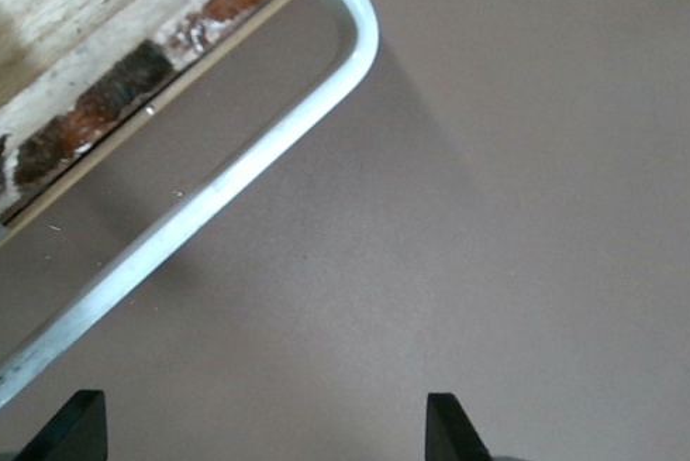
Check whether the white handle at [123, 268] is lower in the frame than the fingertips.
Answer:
No.
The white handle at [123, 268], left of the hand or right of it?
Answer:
Left.
